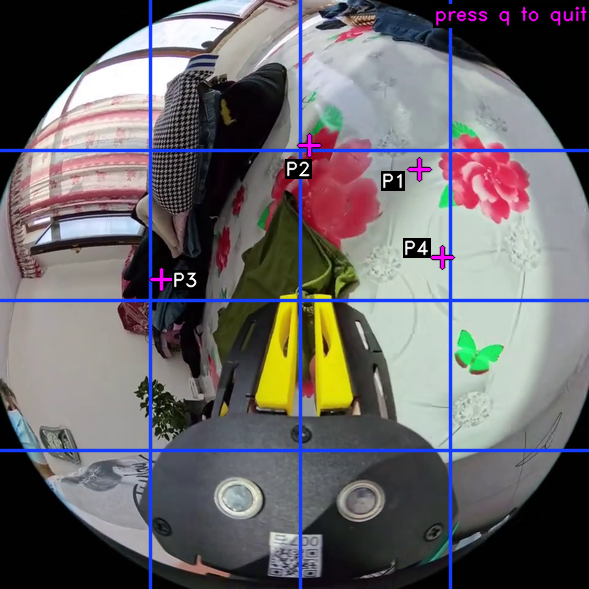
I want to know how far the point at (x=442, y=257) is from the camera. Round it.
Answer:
10 cm
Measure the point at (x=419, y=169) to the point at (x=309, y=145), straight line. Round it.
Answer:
18 cm
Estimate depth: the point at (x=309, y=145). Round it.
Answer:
20 cm
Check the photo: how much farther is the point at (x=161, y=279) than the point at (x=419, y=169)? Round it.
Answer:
53 cm
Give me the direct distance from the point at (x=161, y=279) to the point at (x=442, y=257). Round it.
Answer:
90 cm
